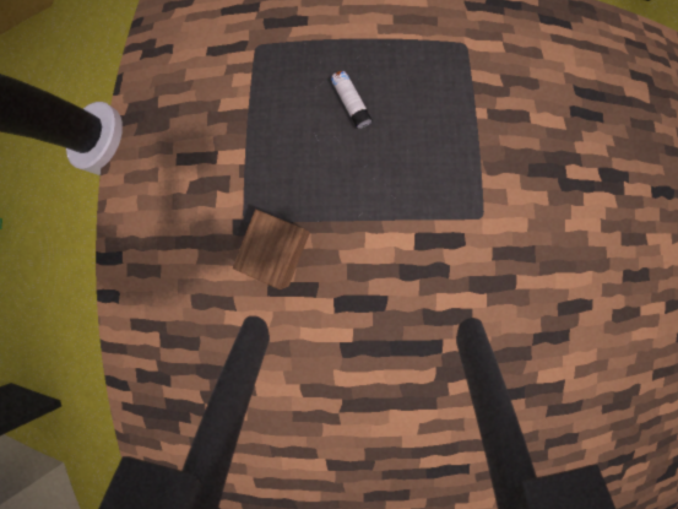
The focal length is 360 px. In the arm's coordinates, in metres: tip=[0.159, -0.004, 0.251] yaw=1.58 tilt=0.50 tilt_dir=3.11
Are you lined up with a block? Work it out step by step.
Block: at (271, 250)
Where the gripper would land: (361, 282)
Gap right in the image: about -0.082 m
Gap up in the image: about 0.031 m
Image right, in the arm's axes = (cos(yaw), sin(yaw)) = (cos(1.58), sin(1.58)) = (-0.009, 1.000)
Image up, in the arm's axes = (-sin(yaw), cos(yaw)) = (-1.000, -0.009)
Move = gap right * image right + gap up * image up = -0.082 * (-0.009, 1.000) + 0.031 * (-1.000, -0.009) = (-0.030, -0.082) m
New position = tip + move = (0.159, -0.004) + (-0.030, -0.082) = (0.129, -0.086) m
Distance to move = sqrt((-0.030)^2 + (-0.082)^2) = 0.087 m
Lined up (within 0.02 m)? 0.087 >= 0.02, so no
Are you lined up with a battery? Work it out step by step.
Battery: at (351, 99)
Where the gripper would land: (361, 282)
Gap right in the image: about -0.012 m
Gap up in the image: about 0.187 m
Image right, in the arm's axes = (cos(yaw), sin(yaw)) = (cos(1.58), sin(1.58)) = (-0.009, 1.000)
Image up, in the arm's axes = (-sin(yaw), cos(yaw)) = (-1.000, -0.009)
Move = gap right * image right + gap up * image up = -0.012 * (-0.009, 1.000) + 0.187 * (-1.000, -0.009) = (-0.187, -0.014) m
New position = tip + move = (0.159, -0.004) + (-0.187, -0.014) = (-0.028, -0.018) m
Distance to move = sqrt((-0.187)^2 + (-0.014)^2) = 0.188 m
Lined up (within 0.02 m)? 0.188 >= 0.02, so no
